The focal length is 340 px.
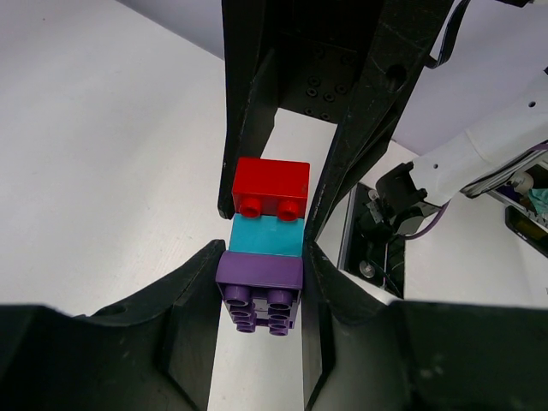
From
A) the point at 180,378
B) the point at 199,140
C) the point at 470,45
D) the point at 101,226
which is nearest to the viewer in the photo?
the point at 180,378

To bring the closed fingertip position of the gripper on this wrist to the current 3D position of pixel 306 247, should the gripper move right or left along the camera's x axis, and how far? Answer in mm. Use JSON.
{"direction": "right", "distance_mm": 20}

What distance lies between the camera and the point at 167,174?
486 mm

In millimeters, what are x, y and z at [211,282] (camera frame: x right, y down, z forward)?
(-21, 25, 116)

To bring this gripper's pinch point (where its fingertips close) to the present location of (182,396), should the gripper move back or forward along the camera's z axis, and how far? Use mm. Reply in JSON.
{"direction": "back", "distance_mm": 66}

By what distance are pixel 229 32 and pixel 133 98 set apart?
0.469m

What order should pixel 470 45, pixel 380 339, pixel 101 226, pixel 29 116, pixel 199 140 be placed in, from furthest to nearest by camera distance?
pixel 470 45 > pixel 199 140 > pixel 29 116 > pixel 101 226 > pixel 380 339

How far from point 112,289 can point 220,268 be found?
1.015 ft

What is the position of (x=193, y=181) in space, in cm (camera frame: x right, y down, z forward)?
(-11.4, -4.4, 49.9)

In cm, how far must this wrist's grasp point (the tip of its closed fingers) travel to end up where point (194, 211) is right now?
33.9

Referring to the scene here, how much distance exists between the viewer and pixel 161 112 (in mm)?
542

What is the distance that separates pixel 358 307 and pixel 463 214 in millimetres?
779

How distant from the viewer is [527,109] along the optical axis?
36.5cm

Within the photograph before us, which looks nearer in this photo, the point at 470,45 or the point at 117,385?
the point at 117,385

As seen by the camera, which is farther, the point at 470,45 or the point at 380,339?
the point at 470,45

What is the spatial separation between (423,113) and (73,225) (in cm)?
68.1

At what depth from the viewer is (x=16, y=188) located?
15.42 inches

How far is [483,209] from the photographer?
2.575ft

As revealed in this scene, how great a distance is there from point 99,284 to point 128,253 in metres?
0.048

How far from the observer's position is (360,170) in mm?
174

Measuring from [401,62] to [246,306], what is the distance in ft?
0.354

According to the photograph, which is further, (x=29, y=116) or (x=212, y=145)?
(x=212, y=145)

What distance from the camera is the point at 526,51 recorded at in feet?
1.886

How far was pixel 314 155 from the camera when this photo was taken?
25.24 inches

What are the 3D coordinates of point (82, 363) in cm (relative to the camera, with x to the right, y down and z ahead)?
(-2.6, 2.1, 4.6)

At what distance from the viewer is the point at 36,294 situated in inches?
13.60

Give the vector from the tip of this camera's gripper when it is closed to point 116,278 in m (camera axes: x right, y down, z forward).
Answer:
(-0.173, 0.062, 0.235)
